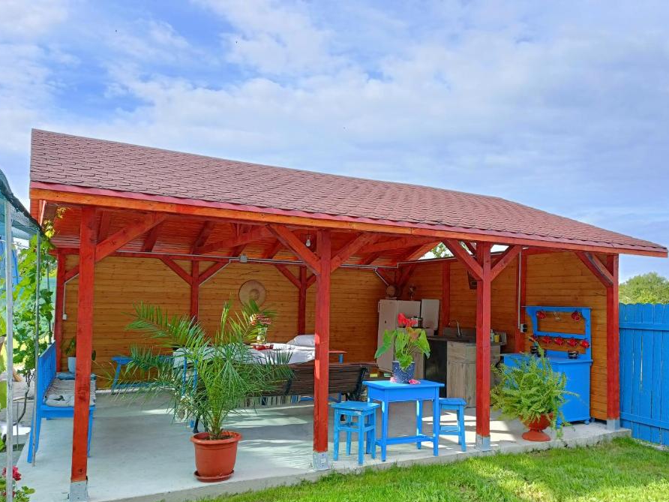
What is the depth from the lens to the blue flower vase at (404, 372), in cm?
521.5
